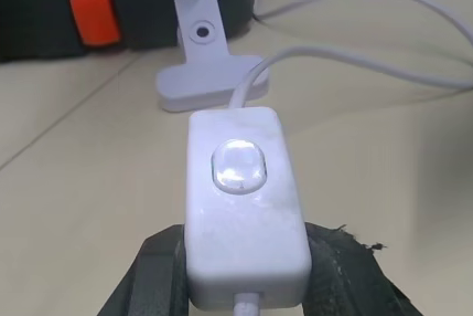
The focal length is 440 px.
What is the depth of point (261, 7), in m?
0.40
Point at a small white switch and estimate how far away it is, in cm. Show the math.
Pixel: (239, 171)
Edges: (212, 166), (265, 166)
Apparent size = 265 - 212 = 53 px
Real size: about 1.1 cm
Distance from the camera = focal length * real size / apparent size = 440 * 1.1 / 53 = 9.1 cm
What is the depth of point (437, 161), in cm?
21.0
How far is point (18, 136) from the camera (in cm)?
28.1
